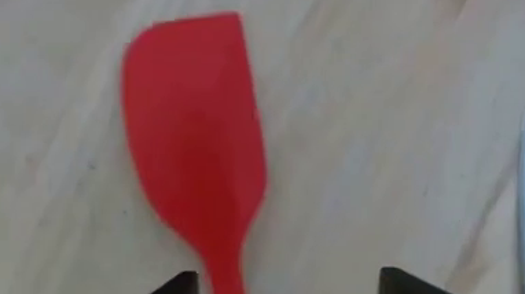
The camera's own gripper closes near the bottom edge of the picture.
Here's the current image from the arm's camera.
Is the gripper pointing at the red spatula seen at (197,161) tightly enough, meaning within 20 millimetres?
no

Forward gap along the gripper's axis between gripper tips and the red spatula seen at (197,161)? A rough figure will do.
about 0.03 metres

